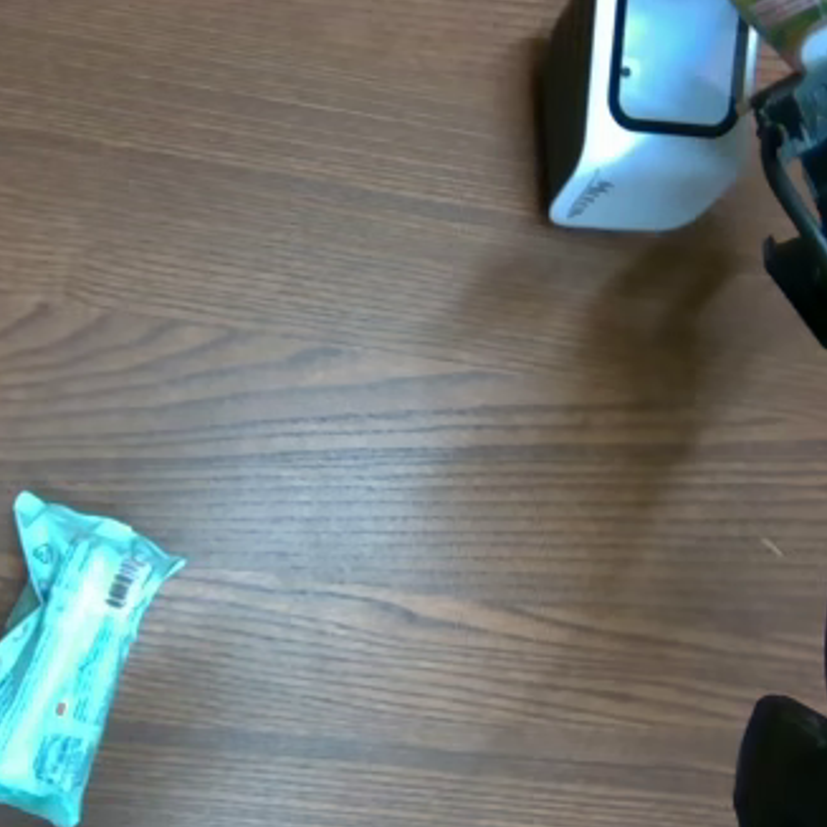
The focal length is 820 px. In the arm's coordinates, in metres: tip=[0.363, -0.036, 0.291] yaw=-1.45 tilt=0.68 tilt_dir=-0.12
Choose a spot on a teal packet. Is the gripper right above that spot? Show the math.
Teal packet: pixel (6, 737)
Where the gripper would land: (171, 649)
Error right in the image ≈ -0.068 m
Error up in the image ≈ -0.034 m
Image right, in the arm's axes = (cos(yaw), sin(yaw)) = (cos(-1.45), sin(-1.45)) = (0.121, -0.993)
Image up, in the arm's axes = (-sin(yaw), cos(yaw)) = (0.993, 0.121)
Move = error right × image right + error up × image up = -0.068 × (0.121, -0.993) + (-0.034) × (0.993, 0.121) = (-0.042, 0.063) m
Goal = tip + move = (0.363, -0.036) + (-0.042, 0.063) = (0.321, 0.027) m
Distance to move = √((-0.042)² + 0.063²) = 0.076 m
Lined up (within 0.02 m)? 0.076 ≥ 0.02, so no
